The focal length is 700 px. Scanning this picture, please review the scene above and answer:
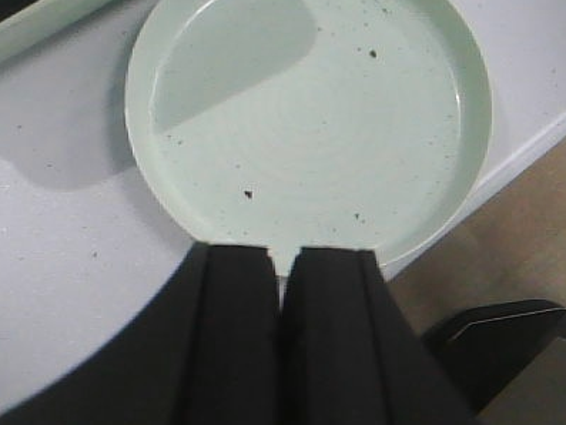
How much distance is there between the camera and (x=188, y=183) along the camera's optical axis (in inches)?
13.70

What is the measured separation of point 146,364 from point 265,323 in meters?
0.019

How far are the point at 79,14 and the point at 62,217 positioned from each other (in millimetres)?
100

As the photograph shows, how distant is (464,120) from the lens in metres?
0.360

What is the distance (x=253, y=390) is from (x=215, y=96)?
29.0 cm

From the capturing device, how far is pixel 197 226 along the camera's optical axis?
336mm

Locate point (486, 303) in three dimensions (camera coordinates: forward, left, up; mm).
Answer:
(1157, -330, -145)

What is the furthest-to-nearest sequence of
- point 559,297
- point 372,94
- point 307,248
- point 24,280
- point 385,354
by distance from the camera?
point 559,297 > point 372,94 > point 24,280 > point 307,248 > point 385,354

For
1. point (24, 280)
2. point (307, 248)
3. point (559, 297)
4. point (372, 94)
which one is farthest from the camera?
point (559, 297)

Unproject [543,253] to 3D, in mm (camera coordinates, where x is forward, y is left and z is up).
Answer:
(1182, -434, -66)

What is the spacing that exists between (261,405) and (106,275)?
27.4 centimetres

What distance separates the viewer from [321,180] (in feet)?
1.154

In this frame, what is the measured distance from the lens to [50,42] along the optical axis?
368 mm

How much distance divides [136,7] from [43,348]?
0.181 meters

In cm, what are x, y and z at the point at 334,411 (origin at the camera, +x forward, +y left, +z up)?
(7.8, -0.5, -2.1)

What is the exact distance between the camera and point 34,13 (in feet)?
1.020

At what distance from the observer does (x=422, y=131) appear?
1.181 ft

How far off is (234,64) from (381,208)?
0.107 meters

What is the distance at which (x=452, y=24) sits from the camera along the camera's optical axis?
365 millimetres

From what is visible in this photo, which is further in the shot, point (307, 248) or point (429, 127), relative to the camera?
point (429, 127)

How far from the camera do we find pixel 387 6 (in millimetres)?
377

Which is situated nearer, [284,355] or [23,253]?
[284,355]
